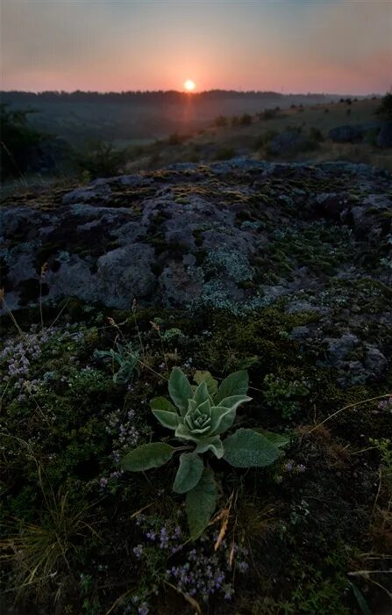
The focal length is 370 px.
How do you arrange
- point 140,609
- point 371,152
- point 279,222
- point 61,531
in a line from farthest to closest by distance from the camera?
point 371,152, point 279,222, point 61,531, point 140,609

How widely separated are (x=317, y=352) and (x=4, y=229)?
20.7 feet

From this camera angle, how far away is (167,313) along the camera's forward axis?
212 inches

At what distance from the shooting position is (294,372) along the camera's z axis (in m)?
4.34

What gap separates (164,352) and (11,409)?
1.84 metres

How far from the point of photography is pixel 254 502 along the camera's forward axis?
320 cm

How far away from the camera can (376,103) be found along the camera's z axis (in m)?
52.8

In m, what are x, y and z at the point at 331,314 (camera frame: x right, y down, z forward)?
(1.91, 0.11, 5.23)

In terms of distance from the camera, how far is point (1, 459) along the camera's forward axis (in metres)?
3.74

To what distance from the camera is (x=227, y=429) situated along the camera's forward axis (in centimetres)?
354

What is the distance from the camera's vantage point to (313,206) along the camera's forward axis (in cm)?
854

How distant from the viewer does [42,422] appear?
3971 millimetres

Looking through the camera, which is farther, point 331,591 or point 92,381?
point 92,381

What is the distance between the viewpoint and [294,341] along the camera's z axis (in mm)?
4789

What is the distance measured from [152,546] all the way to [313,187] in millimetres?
8518

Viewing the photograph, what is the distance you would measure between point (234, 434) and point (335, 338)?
2.13 m

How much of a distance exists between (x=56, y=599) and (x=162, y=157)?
43.8 metres

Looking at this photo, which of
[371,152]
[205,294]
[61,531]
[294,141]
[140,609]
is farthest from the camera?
[294,141]

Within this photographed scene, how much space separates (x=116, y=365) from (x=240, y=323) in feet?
5.79

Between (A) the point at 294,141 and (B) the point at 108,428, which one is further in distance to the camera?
(A) the point at 294,141

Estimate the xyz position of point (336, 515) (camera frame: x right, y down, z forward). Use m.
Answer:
(1.19, 1.75, 3.13)

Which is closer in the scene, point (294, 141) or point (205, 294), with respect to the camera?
point (205, 294)

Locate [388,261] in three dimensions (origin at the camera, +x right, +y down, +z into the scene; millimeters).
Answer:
(3355, -801, 6445)
